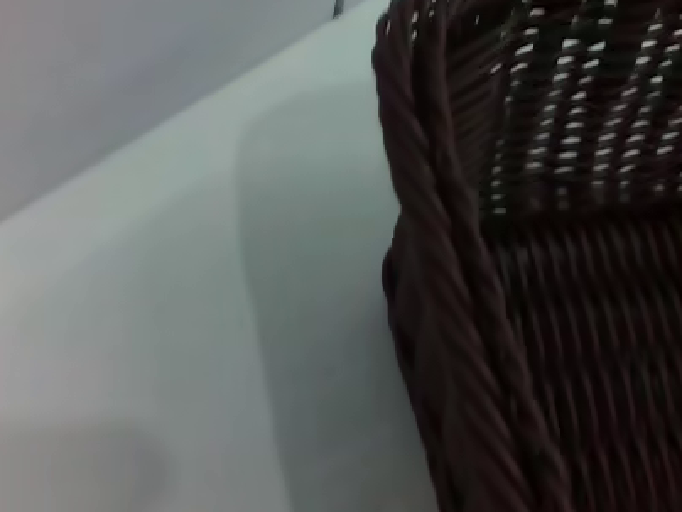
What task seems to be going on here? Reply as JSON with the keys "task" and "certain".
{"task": "unclear; the camera is close to a dark woven basket, perhaps to reach into it or move it", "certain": false}
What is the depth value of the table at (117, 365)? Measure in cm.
I'd estimate 37.5 cm.
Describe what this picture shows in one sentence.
A blurry close-up shows a dark brown woven basket with a twisted rim on a smooth white surface, with soft shadows to its left.
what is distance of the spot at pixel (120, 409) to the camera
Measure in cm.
Around 36.7 cm.
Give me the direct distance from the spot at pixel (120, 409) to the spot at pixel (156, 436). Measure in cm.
My estimate is 1.6 cm.
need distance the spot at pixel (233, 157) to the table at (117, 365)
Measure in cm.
About 10.2 cm apart.
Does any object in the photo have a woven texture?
Yes, the dark object on the right is woven.
